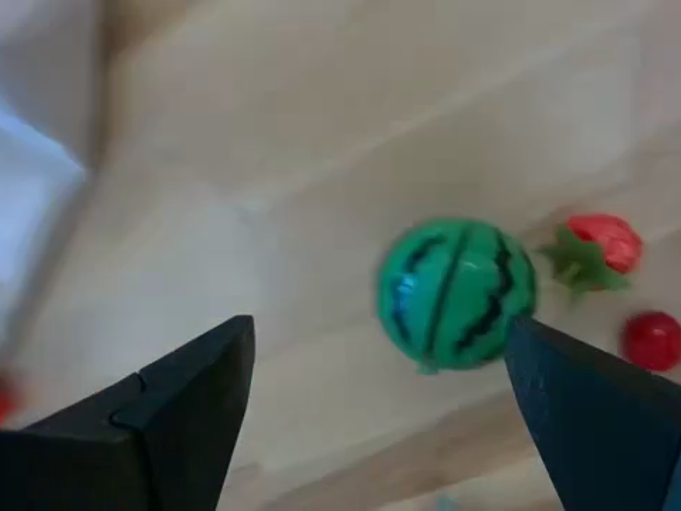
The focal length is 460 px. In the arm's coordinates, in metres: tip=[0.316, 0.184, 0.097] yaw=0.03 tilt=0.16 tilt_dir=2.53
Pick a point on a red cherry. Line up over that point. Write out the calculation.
Red cherry: pixel (653, 338)
Where the gripper would land: (398, 268)
Error right in the picture ≈ 0.110 m
Error up in the picture ≈ -0.036 m
Picture right, in the arm's axes = (cos(yaw), sin(yaw)) = (cos(0.03), sin(0.03)) = (1.000, 0.030)
Picture up, in the arm's axes = (-sin(yaw), cos(yaw)) = (-0.030, 1.000)
Move = error right × picture right + error up × picture up = 0.110 × (1.000, 0.030) + (-0.036) × (-0.030, 1.000) = (0.111, -0.033) m
Goal = tip + move = (0.316, 0.184) + (0.111, -0.033) = (0.427, 0.151) m
Length of the move = √(0.111² + (-0.033)²) = 0.116 m
Lined up before the move (within 0.02 m)? 0.116 ≥ 0.02, so no
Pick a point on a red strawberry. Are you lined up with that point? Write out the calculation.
Red strawberry: pixel (600, 243)
Where the gripper would land: (398, 268)
Error right in the picture ≈ 0.078 m
Error up in the picture ≈ 0.007 m
Picture right, in the arm's axes = (cos(yaw), sin(yaw)) = (cos(0.03), sin(0.03)) = (1.000, 0.030)
Picture up, in the arm's axes = (-sin(yaw), cos(yaw)) = (-0.030, 1.000)
Move = error right × picture right + error up × picture up = 0.078 × (1.000, 0.030) + 0.007 × (-0.030, 1.000) = (0.078, 0.009) m
Goal = tip + move = (0.316, 0.184) + (0.078, 0.009) = (0.394, 0.193) m
Length of the move = √(0.078² + 0.009²) = 0.079 m
Lined up (within 0.02 m)? 0.079 ≥ 0.02, so no
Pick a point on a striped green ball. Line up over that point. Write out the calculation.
Striped green ball: pixel (460, 290)
Where the gripper would land: (398, 268)
Error right in the picture ≈ 0.022 m
Error up in the picture ≈ -0.005 m
Picture right, in the arm's axes = (cos(yaw), sin(yaw)) = (cos(0.03), sin(0.03)) = (1.000, 0.030)
Picture up, in the arm's axes = (-sin(yaw), cos(yaw)) = (-0.030, 1.000)
Move = error right × picture right + error up × picture up = 0.022 × (1.000, 0.030) + (-0.005) × (-0.030, 1.000) = (0.022, -0.004) m
Goal = tip + move = (0.316, 0.184) + (0.022, -0.004) = (0.338, 0.180) m
Length of the move = √(0.022² + (-0.004)²) = 0.022 m
Lined up before the move (within 0.02 m)? 0.022 ≥ 0.02, so no
